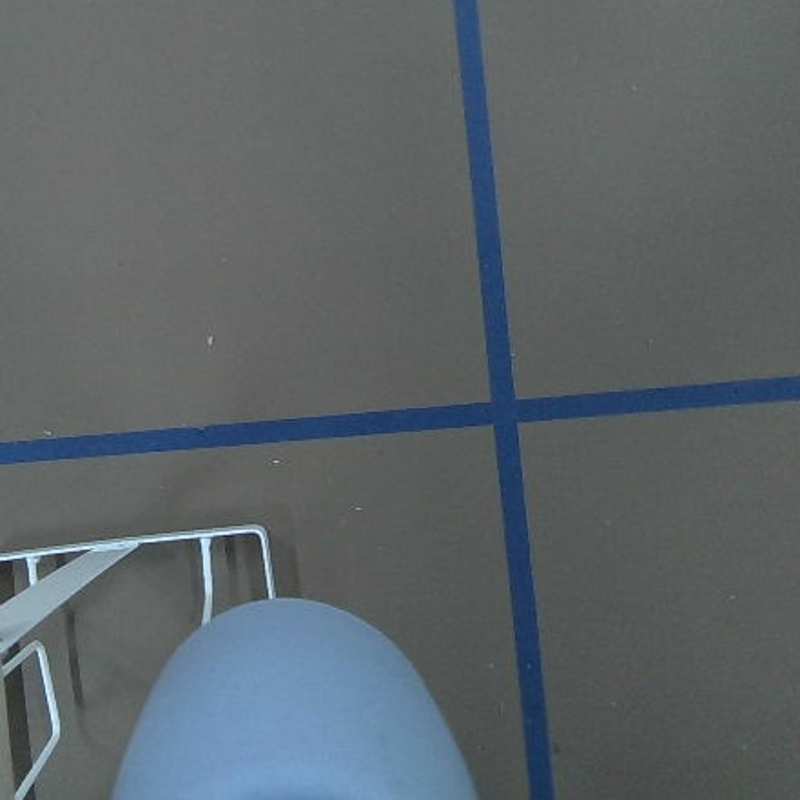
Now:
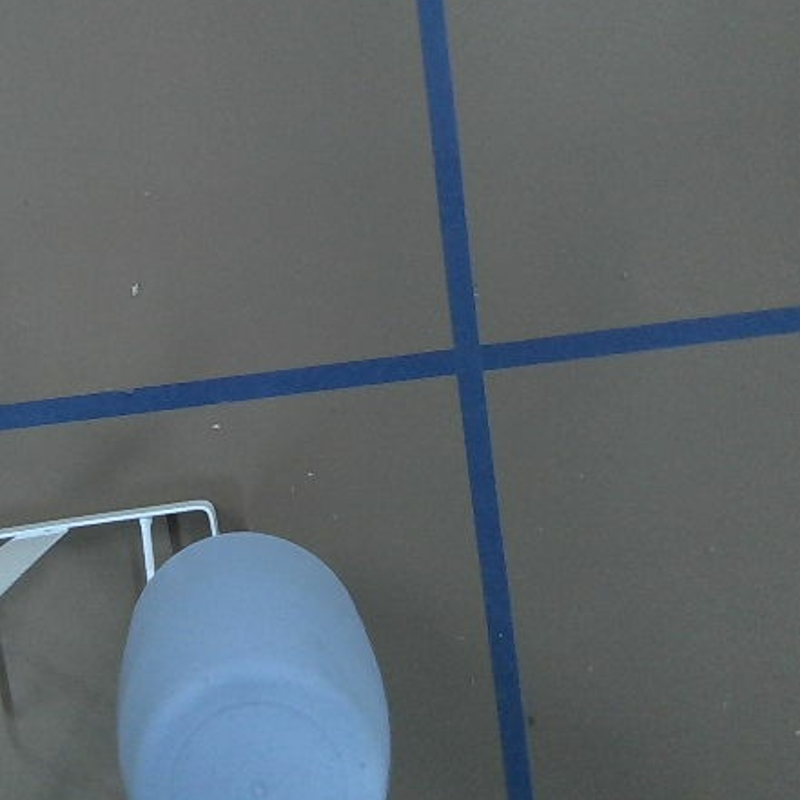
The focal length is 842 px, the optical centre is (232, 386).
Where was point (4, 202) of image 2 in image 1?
[100, 260]
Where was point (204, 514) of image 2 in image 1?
[257, 536]
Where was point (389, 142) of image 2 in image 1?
[436, 216]
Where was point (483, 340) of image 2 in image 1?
[518, 395]
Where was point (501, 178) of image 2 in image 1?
[537, 250]
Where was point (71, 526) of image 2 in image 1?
[141, 542]
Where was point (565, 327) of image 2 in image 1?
[594, 385]
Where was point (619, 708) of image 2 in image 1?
[640, 743]
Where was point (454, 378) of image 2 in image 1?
[491, 428]
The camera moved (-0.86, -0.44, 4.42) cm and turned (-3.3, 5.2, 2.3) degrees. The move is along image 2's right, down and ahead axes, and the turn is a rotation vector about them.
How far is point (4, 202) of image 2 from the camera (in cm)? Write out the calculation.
Same point in image 1: (100, 260)
Lens distortion: small
Without the rotation = (100, 260) rotated by (3.3, -5.2, -2.3) degrees = (12, 214)
Parallax in y = 214 - 202 = 12 px
Pixels from centre = 214 - 386 = -172 px
Depth = (focal length * move down - pixels from centre * move ahead) / parallax = (842 * (-0.44) - (-172) * 4.42) / 12 = (-370.48 - (-760.24)) / 12 = 389.76 / 12 = 32.5 cm
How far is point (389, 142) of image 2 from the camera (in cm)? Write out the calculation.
Same point in image 1: (436, 216)
Lens distortion: small
Without the rotation = (436, 216) rotated by (3.3, -5.2, -2.3) degrees = (351, 162)
Parallax in x = 351 - 389 = -38 px
Pixels from centre = 351 - 232 = 119 px
Depth = (focal length * move right - pixels from centre * move ahead) / parallax = (842 * (-0.86) - 119 * 4.42) / (-38) = (-724.12 - 525.98) / (-38) = -1250.1 / (-38) = 32.9 cm
